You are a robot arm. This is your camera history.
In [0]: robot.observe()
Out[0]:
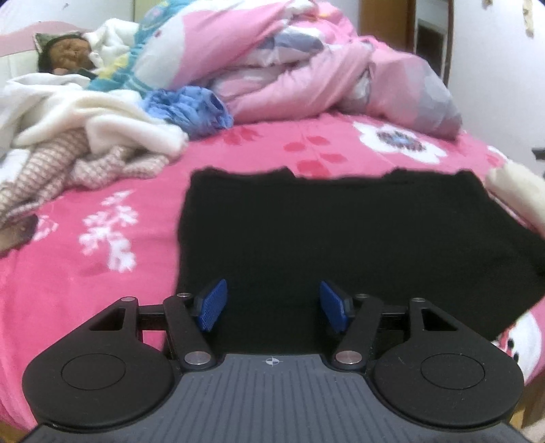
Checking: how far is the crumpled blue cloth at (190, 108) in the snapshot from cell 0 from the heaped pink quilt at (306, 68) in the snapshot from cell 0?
roughly 33.2cm
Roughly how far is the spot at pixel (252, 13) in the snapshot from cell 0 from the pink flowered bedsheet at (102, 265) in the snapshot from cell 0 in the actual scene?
Roughly 63.9cm.
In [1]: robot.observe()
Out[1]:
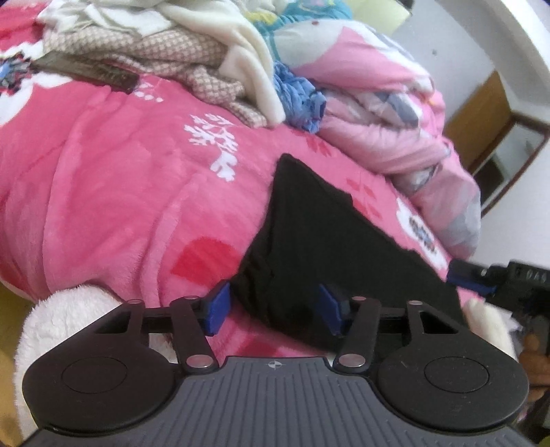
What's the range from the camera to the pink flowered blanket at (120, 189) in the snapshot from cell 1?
That's 15.3cm.
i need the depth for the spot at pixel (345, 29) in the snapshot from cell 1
50.3cm or so.
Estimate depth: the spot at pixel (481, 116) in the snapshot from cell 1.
Maybe 181.6cm.
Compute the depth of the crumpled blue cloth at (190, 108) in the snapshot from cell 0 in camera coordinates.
Estimated at 47.6cm.
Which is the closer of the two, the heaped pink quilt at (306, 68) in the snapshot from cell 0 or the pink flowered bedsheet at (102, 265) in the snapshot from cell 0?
The pink flowered bedsheet, by the look of it.
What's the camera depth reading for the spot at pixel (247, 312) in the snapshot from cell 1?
I'd estimate 16.0cm.
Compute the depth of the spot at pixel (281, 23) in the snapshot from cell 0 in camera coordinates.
Close to 51.6cm.
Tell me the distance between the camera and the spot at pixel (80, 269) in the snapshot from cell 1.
11.7cm.
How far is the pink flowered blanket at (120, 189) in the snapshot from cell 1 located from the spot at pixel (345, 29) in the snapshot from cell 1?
Around 66.3cm, point to point.
